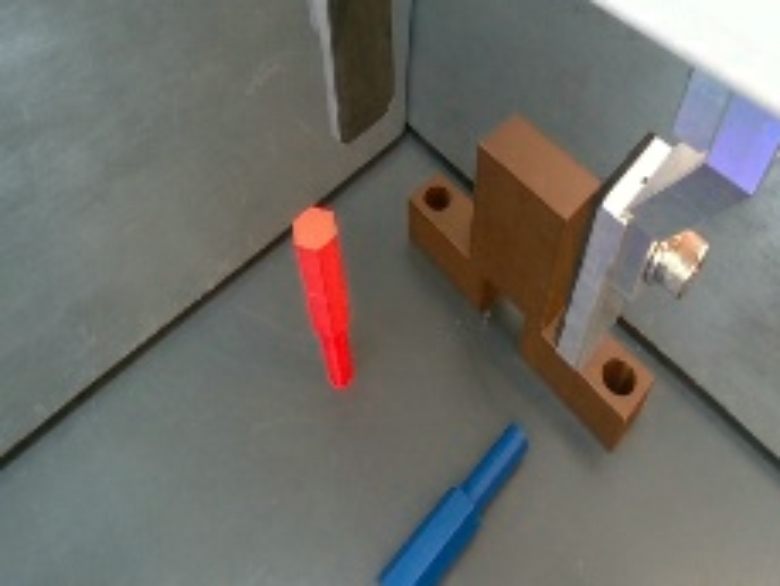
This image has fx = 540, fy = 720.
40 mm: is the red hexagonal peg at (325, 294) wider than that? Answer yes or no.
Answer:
No.
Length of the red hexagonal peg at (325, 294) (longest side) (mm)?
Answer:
96 mm.
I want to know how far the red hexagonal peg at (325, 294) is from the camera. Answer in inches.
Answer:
10.8 in.
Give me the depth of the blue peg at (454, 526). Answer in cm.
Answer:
27.3 cm.
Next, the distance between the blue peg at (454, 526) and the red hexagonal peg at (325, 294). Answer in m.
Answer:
0.111 m.
